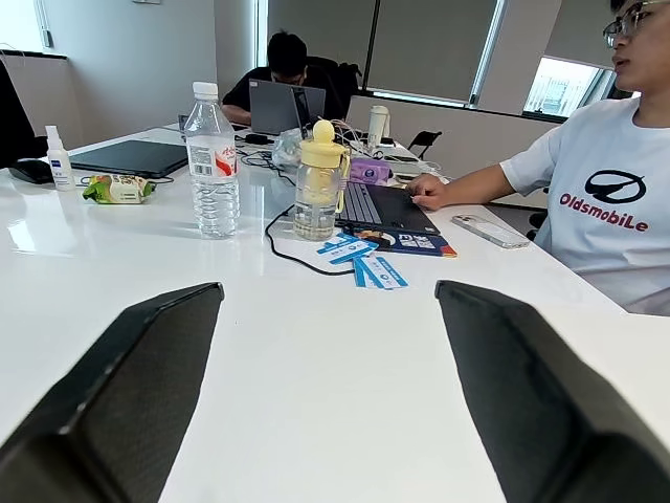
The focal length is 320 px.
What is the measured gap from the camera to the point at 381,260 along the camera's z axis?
21.64 inches

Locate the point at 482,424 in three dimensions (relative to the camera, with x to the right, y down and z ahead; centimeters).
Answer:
(3.6, 3.7, 7.6)

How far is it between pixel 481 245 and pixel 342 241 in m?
0.33

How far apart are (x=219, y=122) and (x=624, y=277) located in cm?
86.2

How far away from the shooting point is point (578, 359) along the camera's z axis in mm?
58

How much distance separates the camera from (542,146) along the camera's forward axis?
0.83 m

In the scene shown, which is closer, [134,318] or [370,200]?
[134,318]

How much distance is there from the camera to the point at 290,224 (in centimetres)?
63.0

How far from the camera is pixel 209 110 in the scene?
450 millimetres

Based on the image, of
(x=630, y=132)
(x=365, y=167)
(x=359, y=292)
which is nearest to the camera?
(x=359, y=292)

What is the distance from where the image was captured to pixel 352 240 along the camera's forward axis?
598mm

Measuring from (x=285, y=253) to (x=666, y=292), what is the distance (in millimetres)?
793

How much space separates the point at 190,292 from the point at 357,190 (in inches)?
33.38

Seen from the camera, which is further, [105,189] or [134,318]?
[105,189]

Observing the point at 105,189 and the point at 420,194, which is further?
the point at 420,194

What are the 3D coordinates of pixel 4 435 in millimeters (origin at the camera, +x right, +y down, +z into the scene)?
(-240, 120, 224)

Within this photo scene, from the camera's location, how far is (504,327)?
67 mm

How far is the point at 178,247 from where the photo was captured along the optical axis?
50.4 centimetres

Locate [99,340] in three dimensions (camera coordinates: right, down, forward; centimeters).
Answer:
(-4.6, 1.3, 6.2)

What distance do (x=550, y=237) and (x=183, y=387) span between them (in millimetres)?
941

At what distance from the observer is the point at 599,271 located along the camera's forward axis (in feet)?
2.36

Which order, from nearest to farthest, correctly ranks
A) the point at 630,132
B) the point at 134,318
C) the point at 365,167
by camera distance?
the point at 134,318 < the point at 630,132 < the point at 365,167

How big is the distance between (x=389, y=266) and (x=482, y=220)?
418 mm
